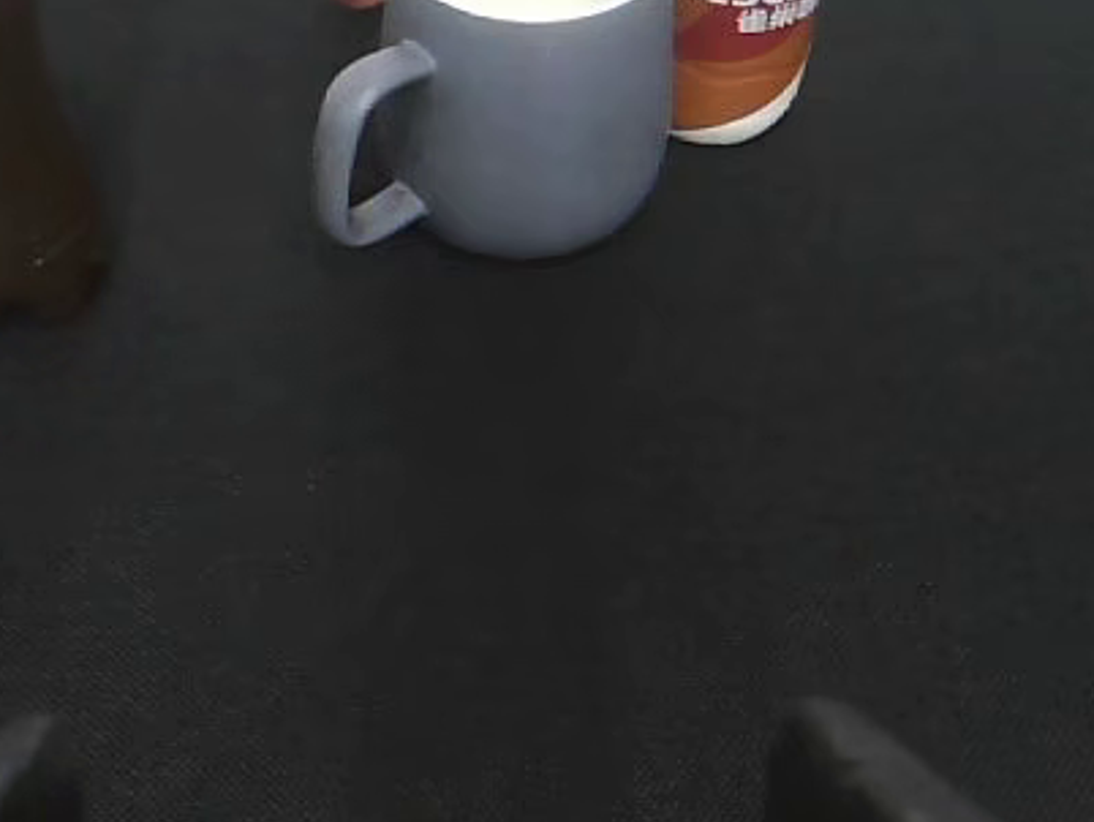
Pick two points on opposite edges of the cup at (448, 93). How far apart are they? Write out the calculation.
Physical size ≈ 9.9 cm
Endpoints: (327, 93), (670, 93)
Size in the image = 670 - 327 = 343 px
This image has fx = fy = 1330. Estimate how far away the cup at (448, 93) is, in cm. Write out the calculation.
Depth = focal length · physical size / size in the image = 1330 · 9.9 / 343 = 38.4 cm
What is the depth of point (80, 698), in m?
0.311
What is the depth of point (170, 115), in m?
0.434
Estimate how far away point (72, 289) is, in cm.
37.7
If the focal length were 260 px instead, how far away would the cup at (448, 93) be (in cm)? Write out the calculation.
Depth = focal length · physical size / size in the image = 260 · 9.9 / 343 = 7.5 cm
